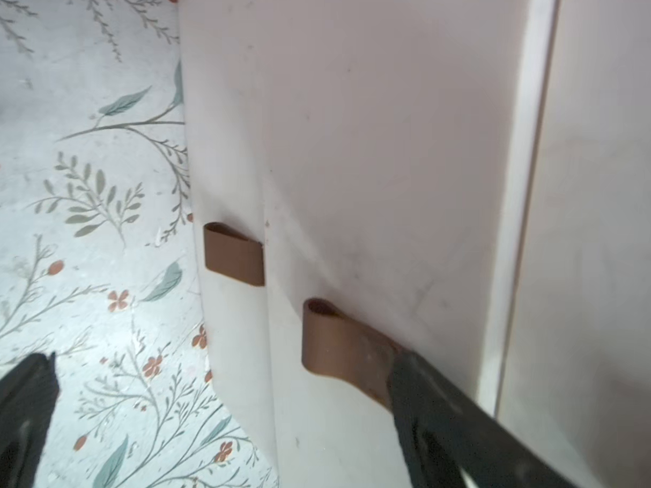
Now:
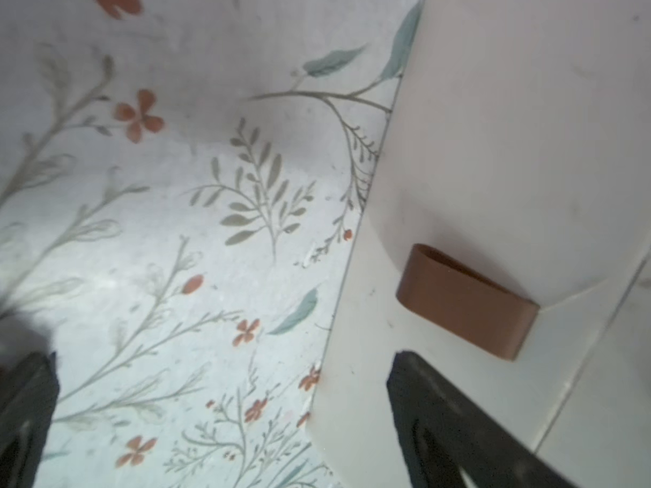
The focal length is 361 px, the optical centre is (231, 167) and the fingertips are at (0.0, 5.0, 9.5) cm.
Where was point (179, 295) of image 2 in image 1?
[47, 276]
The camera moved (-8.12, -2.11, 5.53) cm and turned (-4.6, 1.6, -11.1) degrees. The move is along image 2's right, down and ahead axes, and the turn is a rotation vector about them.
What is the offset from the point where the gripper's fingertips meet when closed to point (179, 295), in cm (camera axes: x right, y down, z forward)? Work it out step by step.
In image 1: (47, 276)
Lens distortion: small
Without the rotation = (47, 276) rotated by (4.6, -1.6, 11.1) degrees = (23, 209)
Parallax in x = 23 - 179 = -156 px
Pixels from centre = 23 - 231 = -208 px
Depth = (focal length * move right - pixels from centre * move ahead) / parallax = (361 * (-8.12) - (-208) * 5.53) / (-156) = (-2931.32 - (-1150.24)) / (-156) = -1781.08 / (-156) = 11.4 cm
Right of the camera: about -1.6 cm
Down from the camera: about 3.8 cm
Offset = (right, down, depth) - fingertips = (-1.6, 3.8, 11.4) - (0.0, 5.0, 9.5) = (-1.6, -1.2, 1.9) cm
Would the fingertips close on that exact spot? no
